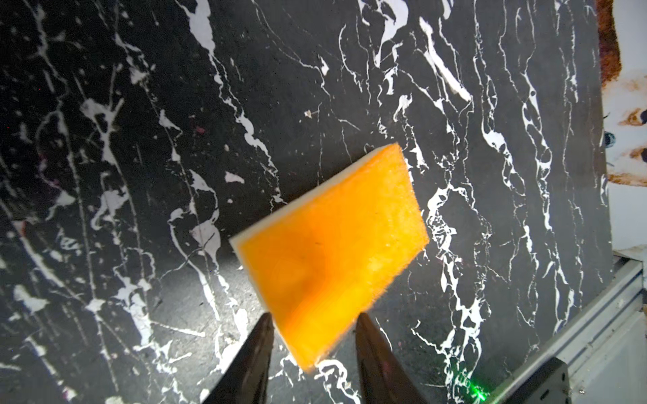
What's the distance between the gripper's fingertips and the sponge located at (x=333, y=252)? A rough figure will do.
Roughly 4 centimetres
